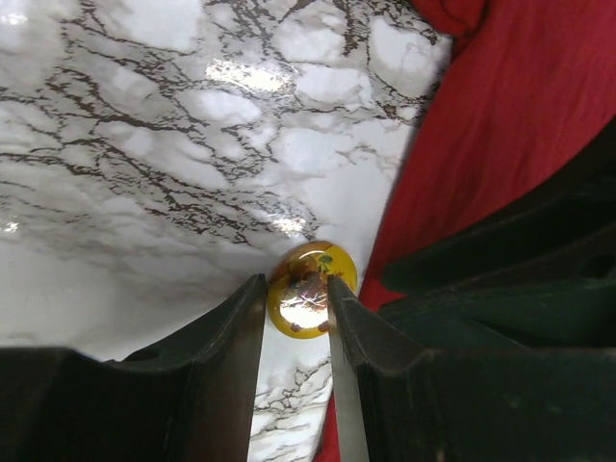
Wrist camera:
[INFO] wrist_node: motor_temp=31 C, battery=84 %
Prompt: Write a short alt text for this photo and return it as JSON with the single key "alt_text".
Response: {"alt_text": "Gripper fingers around a small shiny round object on a marbled surface, beside red cloth"}

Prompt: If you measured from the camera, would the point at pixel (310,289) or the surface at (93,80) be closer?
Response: The surface at (93,80), it seems.

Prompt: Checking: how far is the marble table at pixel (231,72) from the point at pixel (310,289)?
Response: Approximately 9 cm.

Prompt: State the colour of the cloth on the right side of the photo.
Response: The cloth is red.

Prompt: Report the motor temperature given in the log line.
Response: The motor temperature is 31 C.

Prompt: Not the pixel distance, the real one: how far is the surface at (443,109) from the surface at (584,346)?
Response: About 10 cm, straight-line.

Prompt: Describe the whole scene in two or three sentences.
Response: A dark two-fingered gripper reaches toward a small, round, shiny object lying on a marbled surface. Red cloth runs along the right side, partly hidden by a dark, out-of-focus shape.

